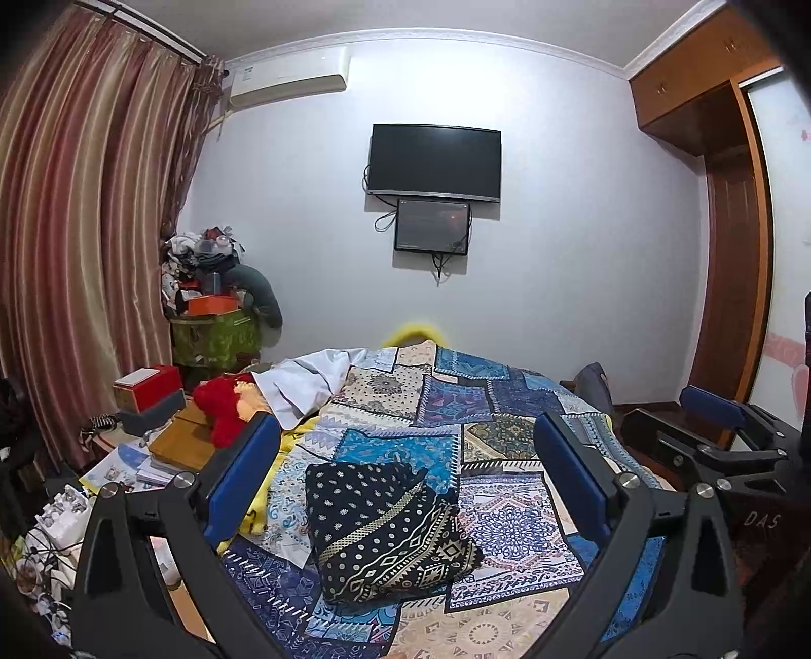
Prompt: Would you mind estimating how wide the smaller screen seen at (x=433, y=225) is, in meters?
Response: 0.39 m

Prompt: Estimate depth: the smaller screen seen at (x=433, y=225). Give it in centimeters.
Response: 164 cm

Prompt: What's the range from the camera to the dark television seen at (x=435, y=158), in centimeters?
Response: 157 cm

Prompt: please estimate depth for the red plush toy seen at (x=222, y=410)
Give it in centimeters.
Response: 64 cm

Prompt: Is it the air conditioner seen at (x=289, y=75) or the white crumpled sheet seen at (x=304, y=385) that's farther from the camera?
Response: the air conditioner

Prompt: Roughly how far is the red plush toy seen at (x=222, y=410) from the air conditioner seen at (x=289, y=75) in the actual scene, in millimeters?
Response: 2033 mm

